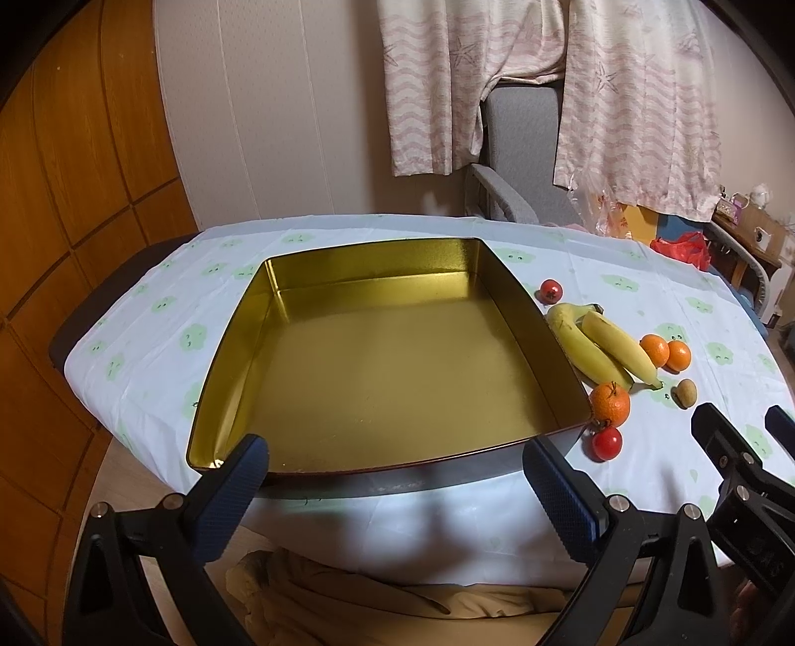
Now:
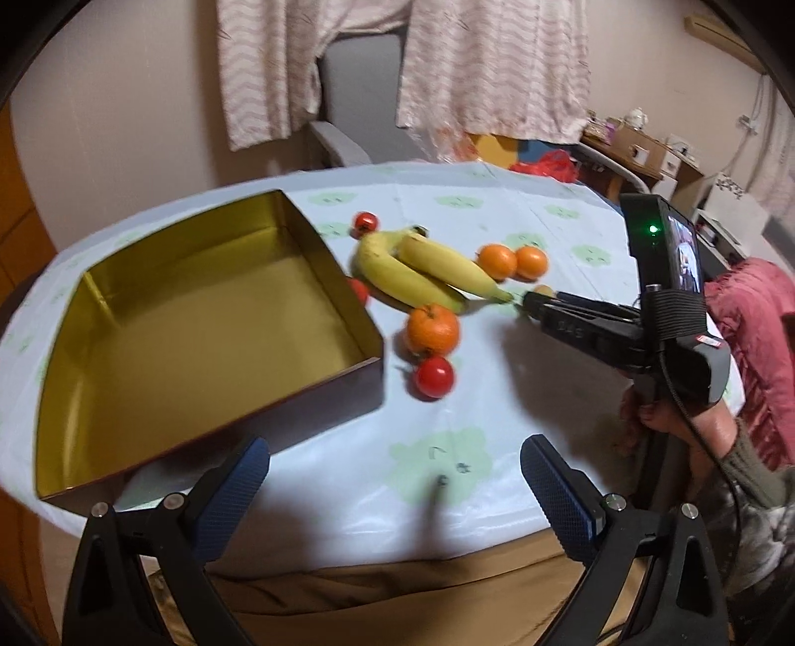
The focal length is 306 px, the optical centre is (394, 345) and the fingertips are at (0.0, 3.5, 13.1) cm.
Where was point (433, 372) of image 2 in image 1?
[609, 439]
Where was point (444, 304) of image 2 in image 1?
[620, 383]
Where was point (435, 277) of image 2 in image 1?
[614, 357]
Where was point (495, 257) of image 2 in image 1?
[654, 347]
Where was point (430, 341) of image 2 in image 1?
[610, 414]
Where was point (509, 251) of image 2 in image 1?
[664, 342]
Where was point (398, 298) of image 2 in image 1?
[583, 371]
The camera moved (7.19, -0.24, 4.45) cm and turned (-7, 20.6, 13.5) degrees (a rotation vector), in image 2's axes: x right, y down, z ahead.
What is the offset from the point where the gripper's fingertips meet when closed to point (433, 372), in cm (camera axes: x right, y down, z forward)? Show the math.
In image 1: (609, 439)
Lens distortion: too large to triangulate
Depth by eye ≈ 18.6 cm
Right of the camera = (x - centre x) * depth / focal length = (433 - 394) * 18.6 / 306 = 2.4 cm
Down from the camera = (y - centre y) * depth / focal length = (372 - 345) * 18.6 / 306 = 1.6 cm
Offset = (right, down, depth) - fingertips = (2.4, 1.6, 18.6) - (0.0, 3.5, 13.1) = (2.4, -1.9, 5.5) cm
Would the fingertips close on that exact spot? no
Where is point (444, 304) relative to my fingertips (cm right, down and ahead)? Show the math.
In image 1: (620, 383)
Lens distortion: too large to triangulate
Depth by eye ≈ 23.3 cm
Right of the camera = (x - centre x) * depth / focal length = (444 - 394) * 23.3 / 306 = 3.8 cm
Down from the camera = (y - centre y) * depth / focal length = (304 - 345) * 23.3 / 306 = -3.1 cm
Offset = (right, down, depth) - fingertips = (3.8, -3.1, 23.3) - (0.0, 3.5, 13.1) = (3.8, -6.6, 10.2) cm
Would the fingertips close on that exact spot? no
